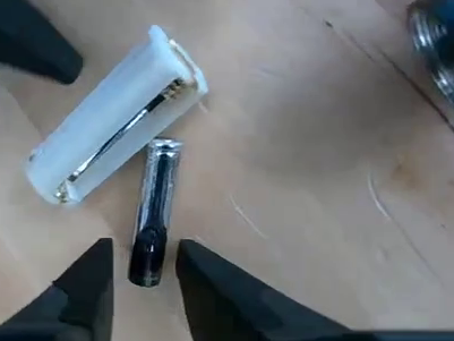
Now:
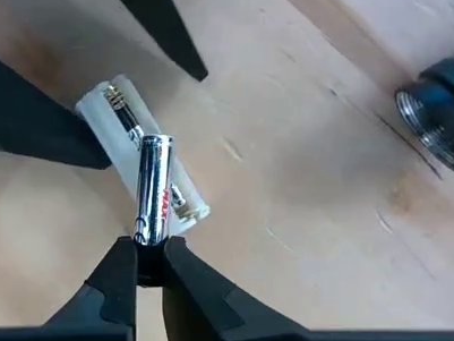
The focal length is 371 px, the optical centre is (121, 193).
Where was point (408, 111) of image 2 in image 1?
[424, 41]
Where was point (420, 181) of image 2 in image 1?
[437, 150]
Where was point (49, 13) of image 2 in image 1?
out of view
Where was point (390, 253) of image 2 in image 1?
[385, 243]
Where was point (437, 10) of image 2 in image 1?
out of view
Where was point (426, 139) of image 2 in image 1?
[444, 82]
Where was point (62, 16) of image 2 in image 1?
out of view
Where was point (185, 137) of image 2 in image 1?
hidden
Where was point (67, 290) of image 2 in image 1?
[16, 250]
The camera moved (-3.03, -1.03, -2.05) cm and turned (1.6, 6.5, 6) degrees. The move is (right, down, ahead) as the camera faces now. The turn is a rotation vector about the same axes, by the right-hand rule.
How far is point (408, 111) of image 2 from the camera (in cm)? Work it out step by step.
In image 1: (424, 41)
Lens distortion: too large to triangulate
Depth by eye ≈ 10.0 cm
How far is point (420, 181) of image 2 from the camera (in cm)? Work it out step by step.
In image 1: (437, 150)
Lens distortion: too large to triangulate
Depth by eye ≈ 10.9 cm
